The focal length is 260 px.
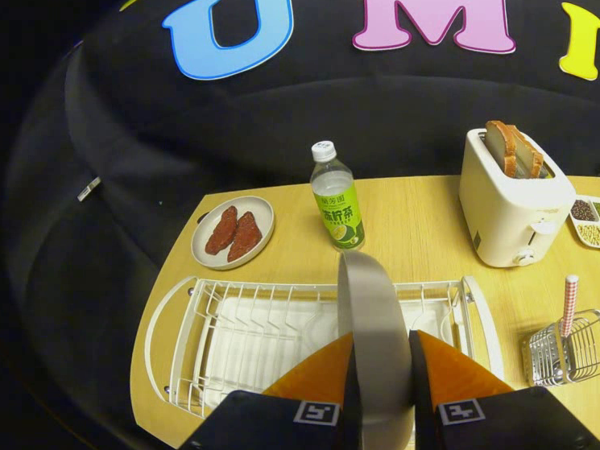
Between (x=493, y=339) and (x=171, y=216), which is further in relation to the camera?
(x=171, y=216)

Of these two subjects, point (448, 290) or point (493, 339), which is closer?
point (493, 339)

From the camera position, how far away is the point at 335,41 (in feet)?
1.272

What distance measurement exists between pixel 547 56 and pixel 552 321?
2.099 ft

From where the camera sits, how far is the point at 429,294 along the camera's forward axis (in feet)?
1.071

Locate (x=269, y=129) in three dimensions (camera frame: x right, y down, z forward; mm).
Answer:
(-84, -246, 571)

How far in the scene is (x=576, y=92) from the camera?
288mm

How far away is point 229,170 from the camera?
0.686 meters

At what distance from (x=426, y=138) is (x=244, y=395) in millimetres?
613

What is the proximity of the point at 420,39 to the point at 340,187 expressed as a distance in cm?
38.3

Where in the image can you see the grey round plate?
(373, 332)

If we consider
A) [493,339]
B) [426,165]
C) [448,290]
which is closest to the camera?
[493,339]

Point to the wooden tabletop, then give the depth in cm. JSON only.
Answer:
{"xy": [431, 228], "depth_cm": 42.3}

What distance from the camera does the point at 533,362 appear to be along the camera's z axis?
0.600 feet

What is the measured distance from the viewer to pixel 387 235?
44.5 centimetres

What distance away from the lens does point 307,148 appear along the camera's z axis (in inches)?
23.53

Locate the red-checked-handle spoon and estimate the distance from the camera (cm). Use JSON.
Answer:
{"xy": [569, 302], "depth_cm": 13.9}

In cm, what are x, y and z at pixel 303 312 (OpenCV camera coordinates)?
(-0.2, 15.0, 38.1)

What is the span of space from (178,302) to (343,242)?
36.3 centimetres

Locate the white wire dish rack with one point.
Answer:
(246, 332)

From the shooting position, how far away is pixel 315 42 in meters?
0.396
